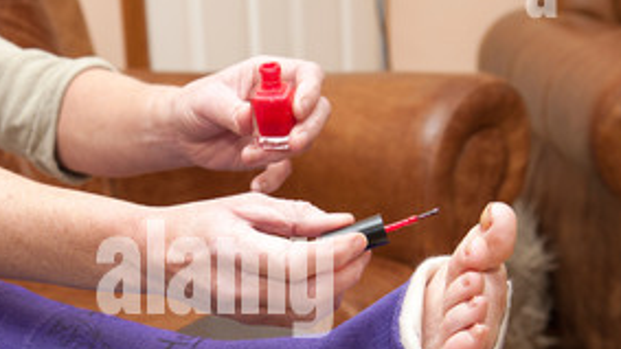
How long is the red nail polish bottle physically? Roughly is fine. 54 mm.
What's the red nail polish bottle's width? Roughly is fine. About 24 mm, judging by the image.
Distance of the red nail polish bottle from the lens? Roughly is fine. Roughly 1158 mm.
